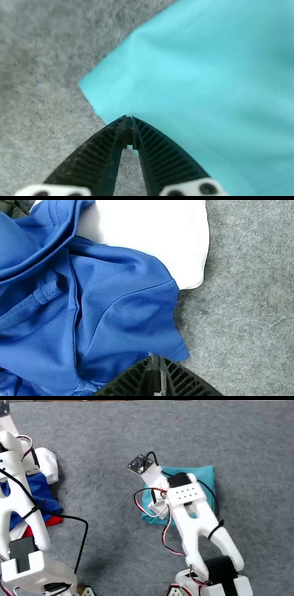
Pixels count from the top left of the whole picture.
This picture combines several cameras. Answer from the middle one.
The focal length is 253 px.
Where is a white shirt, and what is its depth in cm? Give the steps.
Position in the image: (149, 223)
Opposite edges: (90, 239), (208, 239)
Apparent size = 208 - 90 = 118 px
Real size ≈ 10.0 cm
Depth = focal length × real size / apparent size = 253 × 10.0 / 118 = 21.4 cm
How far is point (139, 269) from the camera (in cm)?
18.5
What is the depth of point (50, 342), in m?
0.179
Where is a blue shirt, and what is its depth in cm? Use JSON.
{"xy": [82, 318], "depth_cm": 18.2}
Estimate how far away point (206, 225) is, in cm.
22.3
